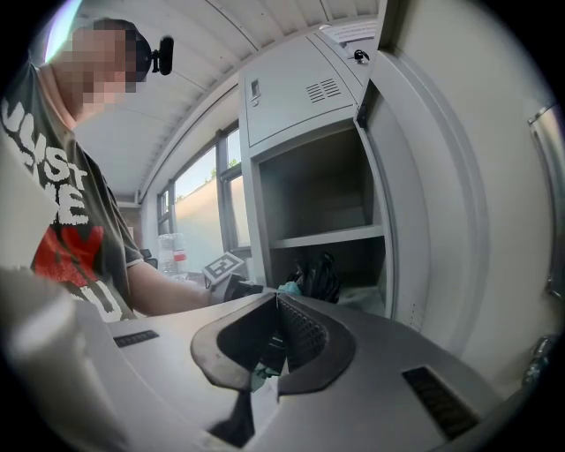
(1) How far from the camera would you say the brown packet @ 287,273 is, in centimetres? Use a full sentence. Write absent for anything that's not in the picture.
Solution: absent
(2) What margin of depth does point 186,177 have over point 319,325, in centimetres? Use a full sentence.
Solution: Depth-wise, point 186,177 exceeds point 319,325 by 182.3 cm.
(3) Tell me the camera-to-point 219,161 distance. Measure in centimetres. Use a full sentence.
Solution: The distance between the lens and point 219,161 is 136.3 cm.
